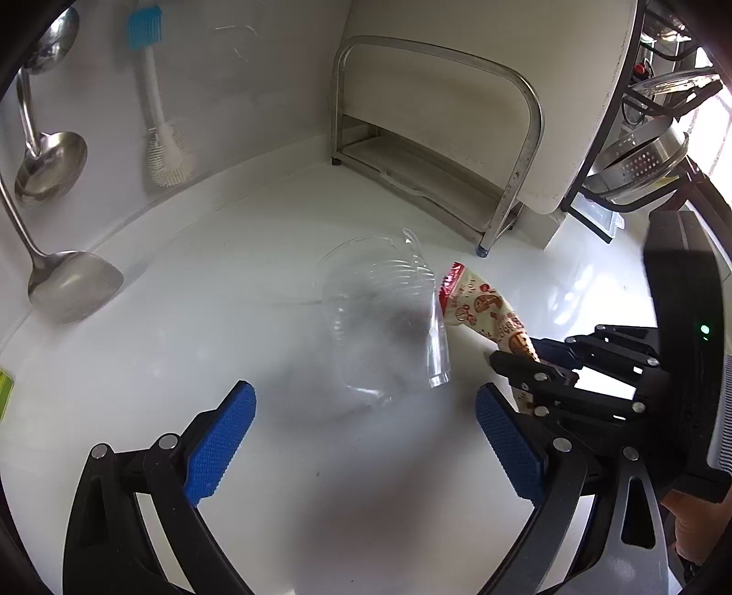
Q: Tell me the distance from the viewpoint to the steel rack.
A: 265mm
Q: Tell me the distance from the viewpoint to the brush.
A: 147mm
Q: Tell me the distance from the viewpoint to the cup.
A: 178mm
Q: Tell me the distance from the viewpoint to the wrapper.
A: 168mm
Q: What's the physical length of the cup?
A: 101mm
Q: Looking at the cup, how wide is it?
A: 72mm
